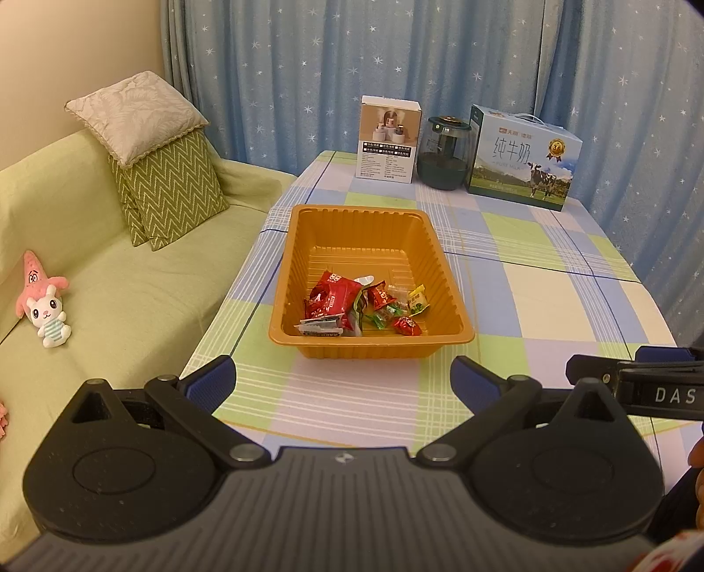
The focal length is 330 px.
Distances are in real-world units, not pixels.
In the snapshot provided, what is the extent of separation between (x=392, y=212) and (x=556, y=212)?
0.509 meters

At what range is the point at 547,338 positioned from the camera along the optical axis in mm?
401

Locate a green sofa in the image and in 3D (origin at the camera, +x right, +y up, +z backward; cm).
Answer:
(109, 308), at (-71.4, -9.2, -81.6)

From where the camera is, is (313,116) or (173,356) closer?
(173,356)

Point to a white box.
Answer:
(386, 141)

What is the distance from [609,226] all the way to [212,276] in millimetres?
1300

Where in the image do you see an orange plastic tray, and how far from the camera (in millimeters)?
(365, 229), 518 millimeters

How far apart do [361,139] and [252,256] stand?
0.375 metres

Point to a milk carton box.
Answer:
(522, 158)

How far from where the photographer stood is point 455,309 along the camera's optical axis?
0.356 meters

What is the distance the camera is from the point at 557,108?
73.5 centimetres

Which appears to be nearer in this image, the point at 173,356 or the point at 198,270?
the point at 173,356

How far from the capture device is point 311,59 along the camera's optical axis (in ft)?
3.088

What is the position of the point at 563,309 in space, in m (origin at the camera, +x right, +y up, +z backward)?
(0.354, -0.051, -0.447)

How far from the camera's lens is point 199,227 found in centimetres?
114.7

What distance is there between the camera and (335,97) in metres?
1.021

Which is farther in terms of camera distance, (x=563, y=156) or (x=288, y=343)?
(x=563, y=156)

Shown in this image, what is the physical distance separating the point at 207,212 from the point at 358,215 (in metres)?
0.868

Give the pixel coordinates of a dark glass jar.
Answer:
(441,153)

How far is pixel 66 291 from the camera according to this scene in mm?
842

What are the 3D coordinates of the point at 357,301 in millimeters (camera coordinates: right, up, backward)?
(16, -28, -399)

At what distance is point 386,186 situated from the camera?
28.34 inches
